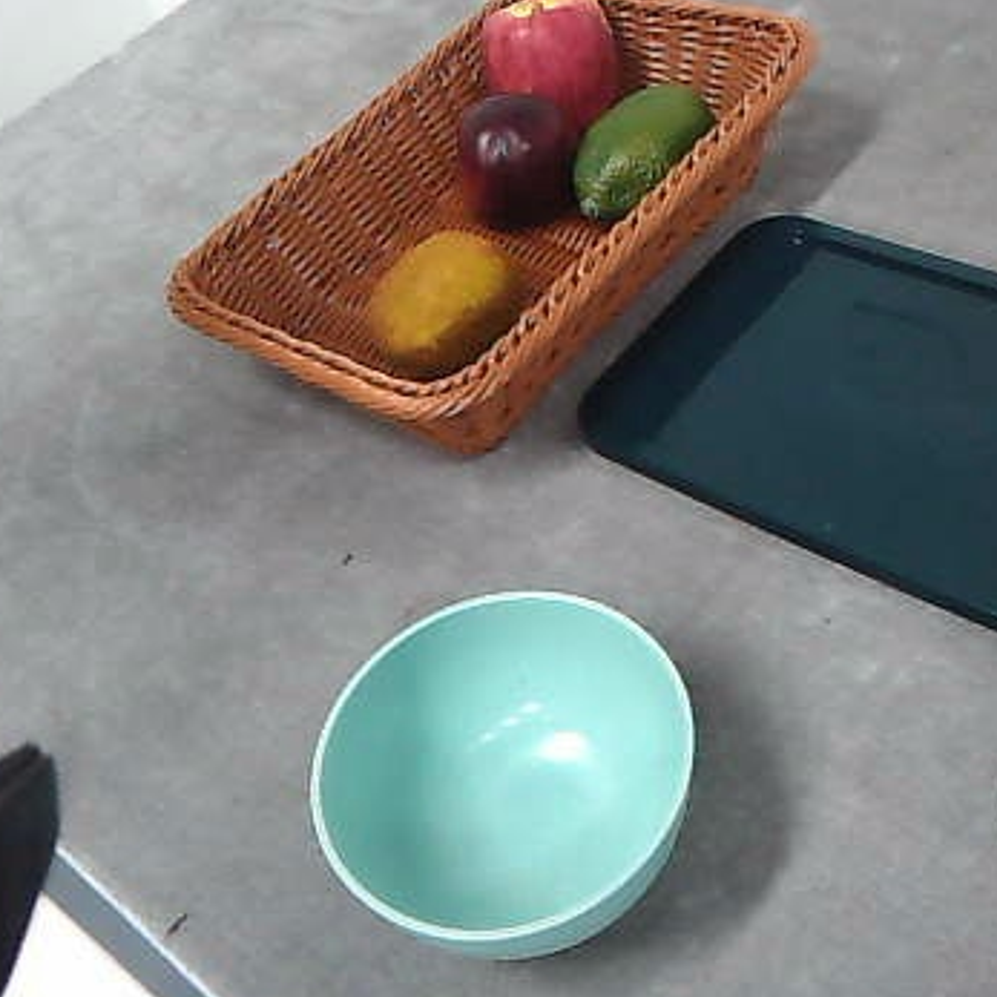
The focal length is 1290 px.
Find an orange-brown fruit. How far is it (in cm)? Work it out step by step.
Position in the image: (441, 294)
Edge pixels: (380, 340), (515, 259)
Apparent size = √((515 − 380)² + (340 − 259)²) = 157 px
Physical size ≈ 6.9 cm
Depth = focal length × physical size ÷ apparent size = 1290 × 6.9 ÷ 157 = 56.7 cm
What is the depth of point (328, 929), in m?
0.430
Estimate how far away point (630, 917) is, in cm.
41.0
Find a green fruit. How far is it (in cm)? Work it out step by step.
Position in the image: (639, 145)
Edge pixels: (579, 200), (689, 90)
Apparent size = √((689 − 579)² + (200 − 90)²) = 156 px
Physical size ≈ 7.2 cm
Depth = focal length × physical size ÷ apparent size = 1290 × 7.2 ÷ 156 = 59.5 cm
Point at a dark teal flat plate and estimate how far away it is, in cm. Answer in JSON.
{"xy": [984, 435], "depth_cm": 50.2}
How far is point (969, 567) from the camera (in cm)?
46.3
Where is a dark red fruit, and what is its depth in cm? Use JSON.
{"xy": [512, 150], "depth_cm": 60.2}
